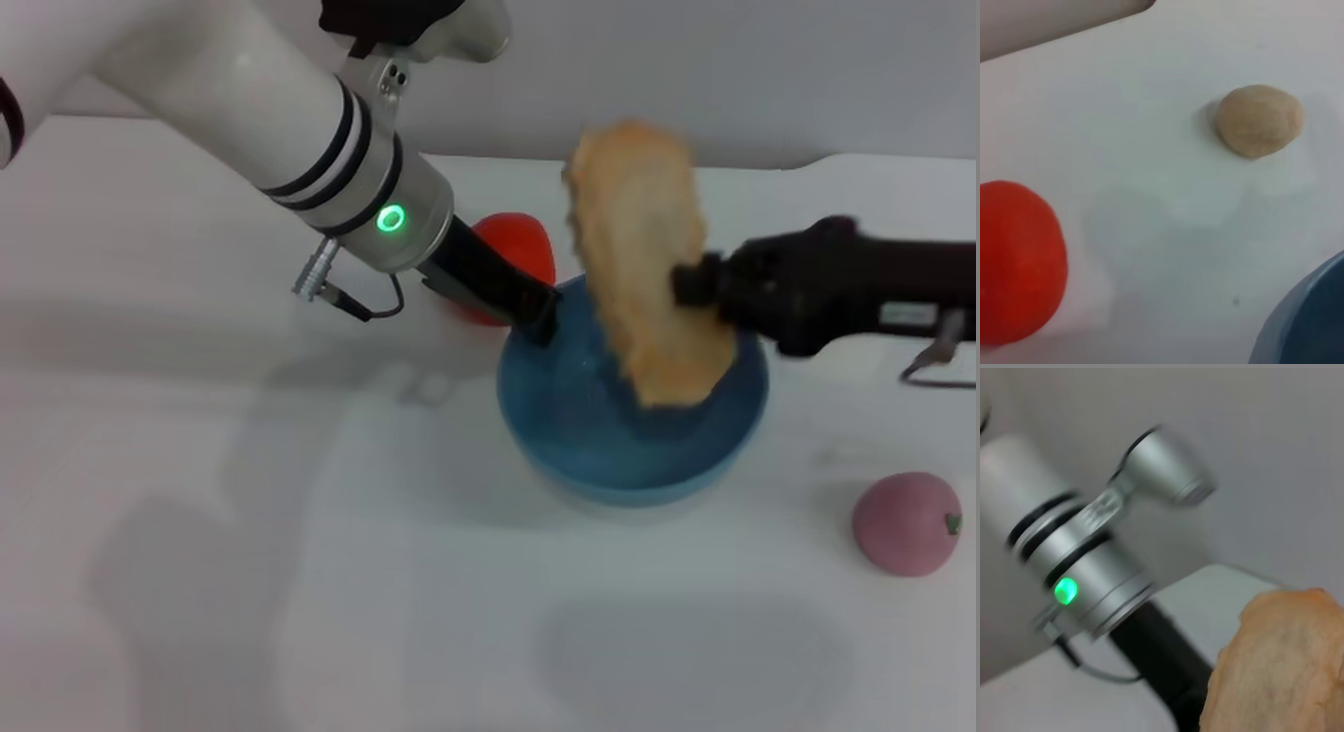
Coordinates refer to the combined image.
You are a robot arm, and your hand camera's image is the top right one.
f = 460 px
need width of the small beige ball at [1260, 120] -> 6.4 cm
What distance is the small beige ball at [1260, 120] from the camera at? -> 34.4 cm
